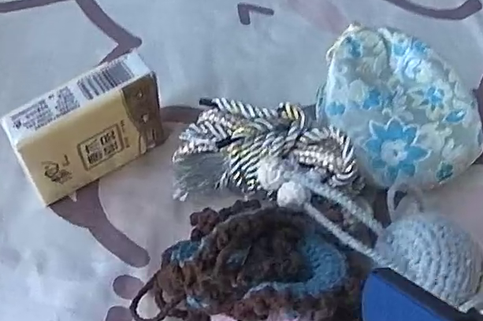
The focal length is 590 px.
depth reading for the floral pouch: 286 millimetres
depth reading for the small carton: 270 millimetres
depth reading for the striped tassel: 271 millimetres
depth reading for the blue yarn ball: 216 millimetres
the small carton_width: 74 millimetres
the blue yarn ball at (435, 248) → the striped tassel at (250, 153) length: 96 millimetres
